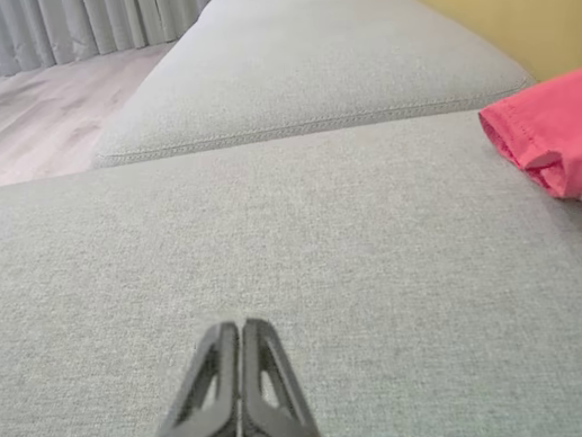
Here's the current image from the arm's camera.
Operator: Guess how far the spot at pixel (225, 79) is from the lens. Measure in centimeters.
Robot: around 75.4 cm
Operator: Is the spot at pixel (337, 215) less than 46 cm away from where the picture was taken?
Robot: yes
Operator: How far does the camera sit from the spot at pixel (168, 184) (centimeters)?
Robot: around 39.6 cm
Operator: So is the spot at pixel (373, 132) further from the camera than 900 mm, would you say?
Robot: no
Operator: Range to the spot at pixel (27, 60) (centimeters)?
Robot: around 374.9 cm
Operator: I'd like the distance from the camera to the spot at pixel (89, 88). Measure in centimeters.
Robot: around 280.7 cm
